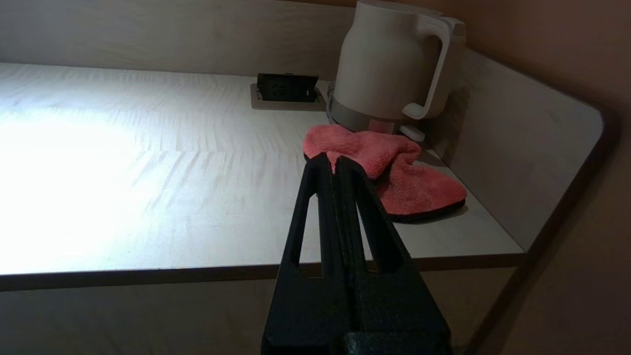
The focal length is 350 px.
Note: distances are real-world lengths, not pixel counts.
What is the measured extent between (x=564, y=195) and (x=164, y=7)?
27.12 inches

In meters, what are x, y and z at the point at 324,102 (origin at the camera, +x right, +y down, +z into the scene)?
(0.017, -0.142, 0.657)

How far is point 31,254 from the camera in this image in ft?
0.93

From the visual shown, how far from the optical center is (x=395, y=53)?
45.2cm

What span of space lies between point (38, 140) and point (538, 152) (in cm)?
58.9

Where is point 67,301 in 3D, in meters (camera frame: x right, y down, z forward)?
(-0.214, 0.107, 0.288)

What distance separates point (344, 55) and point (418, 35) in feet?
0.36

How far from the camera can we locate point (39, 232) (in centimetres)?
30.6

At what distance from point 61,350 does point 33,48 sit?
0.59m

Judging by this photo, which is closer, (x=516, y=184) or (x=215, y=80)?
(x=516, y=184)

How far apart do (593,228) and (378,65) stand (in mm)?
299

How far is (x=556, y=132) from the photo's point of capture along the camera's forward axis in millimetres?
329

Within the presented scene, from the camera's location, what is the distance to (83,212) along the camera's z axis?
33.4 centimetres

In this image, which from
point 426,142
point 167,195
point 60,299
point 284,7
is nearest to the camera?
point 60,299

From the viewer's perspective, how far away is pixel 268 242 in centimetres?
33.3

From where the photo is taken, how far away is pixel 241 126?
536mm

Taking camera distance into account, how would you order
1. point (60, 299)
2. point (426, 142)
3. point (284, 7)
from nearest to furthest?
point (60, 299) < point (426, 142) < point (284, 7)

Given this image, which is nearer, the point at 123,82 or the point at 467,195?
the point at 467,195

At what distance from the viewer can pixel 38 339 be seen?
306mm

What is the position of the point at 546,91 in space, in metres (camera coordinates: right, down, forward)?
(0.225, -0.084, 0.339)

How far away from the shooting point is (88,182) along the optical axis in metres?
0.37

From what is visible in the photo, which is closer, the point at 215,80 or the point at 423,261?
the point at 423,261

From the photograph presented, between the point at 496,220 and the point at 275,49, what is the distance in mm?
529
